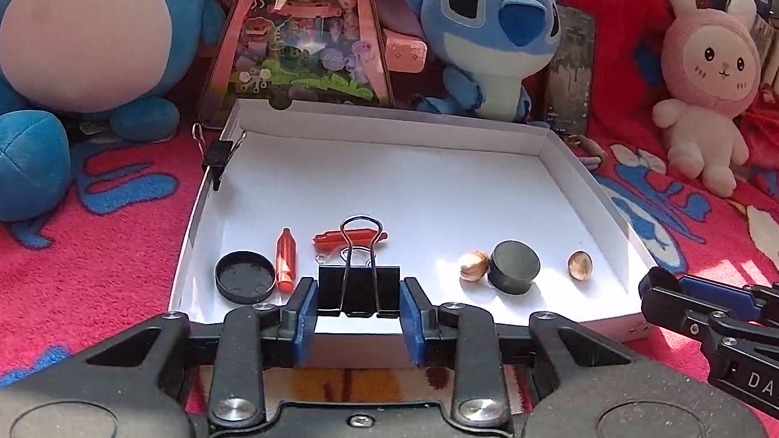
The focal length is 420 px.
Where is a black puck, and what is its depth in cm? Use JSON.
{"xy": [516, 272], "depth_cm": 24.5}
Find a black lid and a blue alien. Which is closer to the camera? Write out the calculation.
Black lid: at (245, 277), depth ≈ 22.5 cm
Blue alien: at (493, 17), depth ≈ 33.3 cm
Comparison: 22.5 < 33.3
Closer to the camera: black lid
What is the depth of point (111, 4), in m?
0.252
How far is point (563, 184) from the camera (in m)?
0.361
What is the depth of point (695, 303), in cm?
15.1
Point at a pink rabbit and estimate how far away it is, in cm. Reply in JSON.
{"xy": [706, 67], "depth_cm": 40.2}
